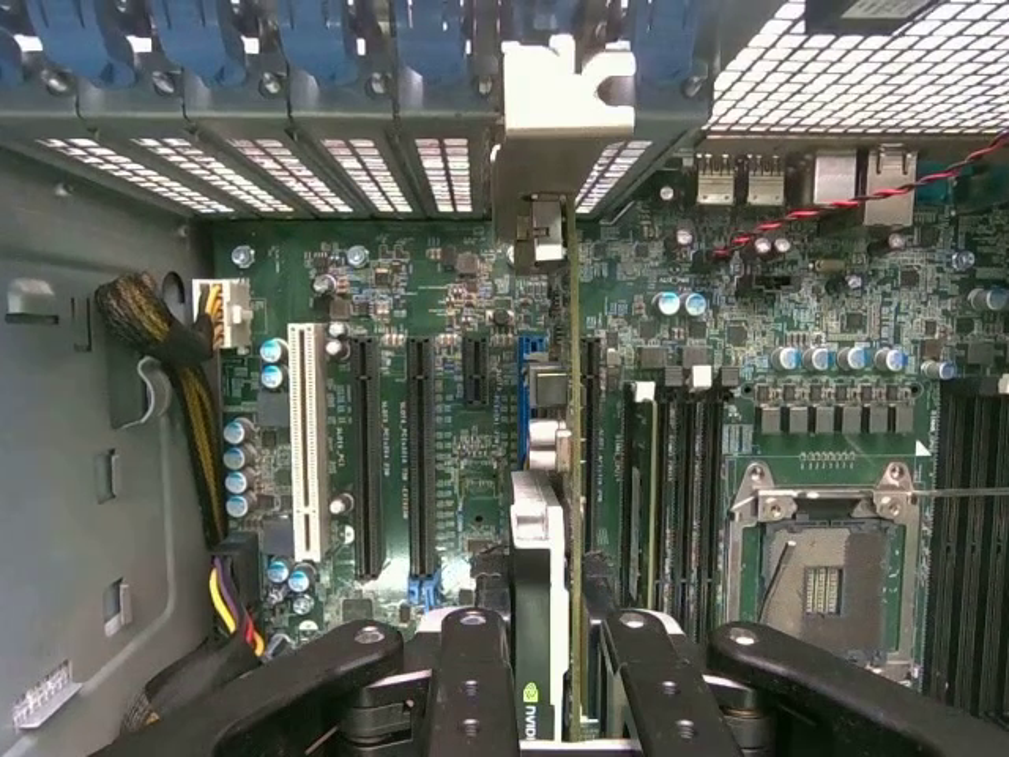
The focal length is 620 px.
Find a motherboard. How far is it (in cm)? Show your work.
Position in the image: (759, 385)
Edge pixels: (227, 440), (938, 440)
Apparent size = 938 − 227 = 711 px
True size ≈ 27.2 cm
Distance = focal length × true size ÷ apparent size = 620 × 27.2 ÷ 711 = 23.7 cm
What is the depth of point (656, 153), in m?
0.15
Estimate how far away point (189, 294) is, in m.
0.22
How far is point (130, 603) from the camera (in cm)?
18.2
